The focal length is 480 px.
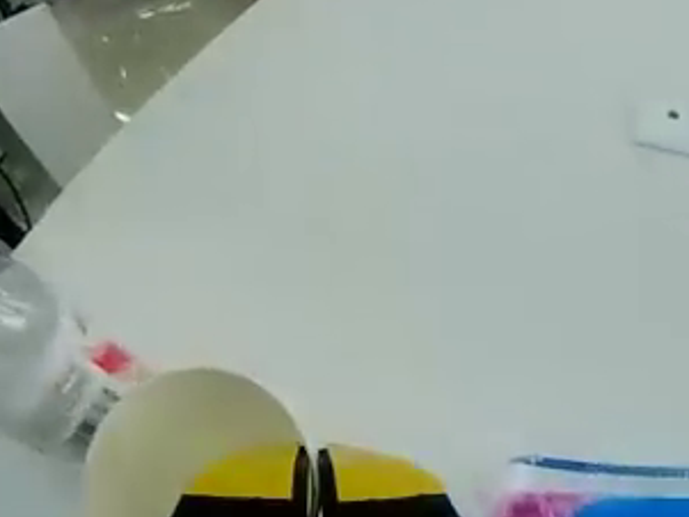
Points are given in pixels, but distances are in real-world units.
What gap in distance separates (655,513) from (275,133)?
0.341m

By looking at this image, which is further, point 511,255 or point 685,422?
point 511,255

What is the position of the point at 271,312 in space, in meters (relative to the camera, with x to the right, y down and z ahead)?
(-0.039, 0.029, 0.259)

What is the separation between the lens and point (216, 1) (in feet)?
9.439

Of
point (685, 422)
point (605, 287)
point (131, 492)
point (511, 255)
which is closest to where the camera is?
point (131, 492)

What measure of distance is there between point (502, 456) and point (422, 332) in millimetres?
72

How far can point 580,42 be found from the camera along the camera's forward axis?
1.106 feet

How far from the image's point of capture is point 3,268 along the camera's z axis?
130 mm

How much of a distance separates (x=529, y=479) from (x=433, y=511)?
0.375ft

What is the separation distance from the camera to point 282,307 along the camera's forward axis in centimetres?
25.8

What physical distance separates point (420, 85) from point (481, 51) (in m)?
0.069

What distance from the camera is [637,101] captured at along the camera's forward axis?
0.282m

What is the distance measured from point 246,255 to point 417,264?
4.13 inches

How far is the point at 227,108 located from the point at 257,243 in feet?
0.562

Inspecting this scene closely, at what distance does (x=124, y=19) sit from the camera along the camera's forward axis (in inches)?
132.96

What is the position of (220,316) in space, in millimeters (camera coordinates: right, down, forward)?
(-69, 33, 265)

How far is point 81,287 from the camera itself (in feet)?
1.022

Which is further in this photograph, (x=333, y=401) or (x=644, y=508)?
(x=333, y=401)

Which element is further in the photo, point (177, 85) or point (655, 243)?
point (177, 85)

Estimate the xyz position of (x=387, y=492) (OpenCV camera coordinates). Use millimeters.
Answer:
(9, 48, 90)

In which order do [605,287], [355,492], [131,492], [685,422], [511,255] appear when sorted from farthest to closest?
[511,255], [605,287], [685,422], [131,492], [355,492]

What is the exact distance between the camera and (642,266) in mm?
214

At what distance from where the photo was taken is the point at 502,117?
1.002 ft
